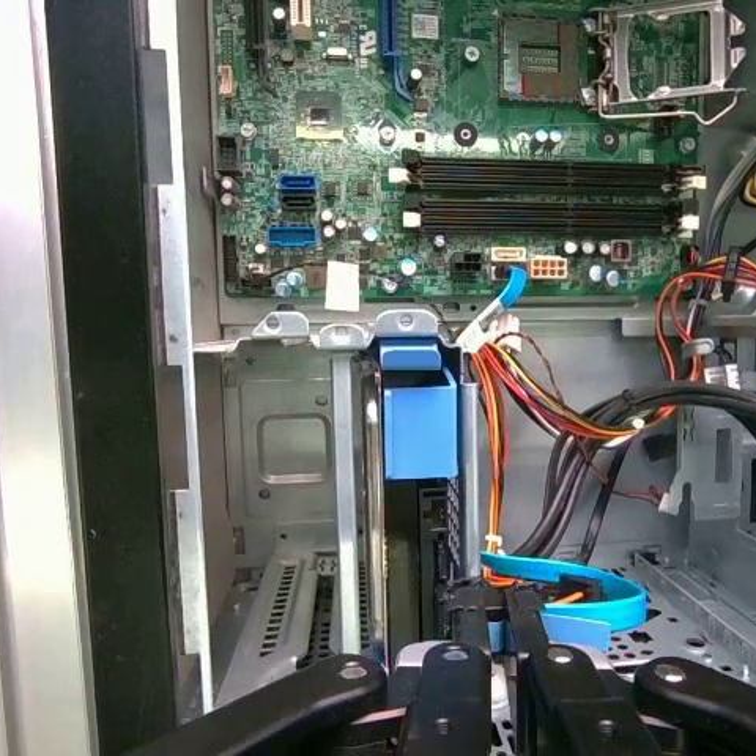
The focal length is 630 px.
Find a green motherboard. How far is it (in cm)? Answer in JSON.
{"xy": [416, 126], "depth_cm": 30.9}
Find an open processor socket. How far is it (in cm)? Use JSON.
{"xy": [660, 55], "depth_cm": 32.1}
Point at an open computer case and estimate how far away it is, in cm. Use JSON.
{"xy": [282, 449], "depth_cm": 32.8}
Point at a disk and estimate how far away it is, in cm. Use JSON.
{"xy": [416, 520], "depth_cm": 18.6}
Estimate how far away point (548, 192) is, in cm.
31.7
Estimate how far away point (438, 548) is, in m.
0.188
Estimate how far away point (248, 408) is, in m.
0.323
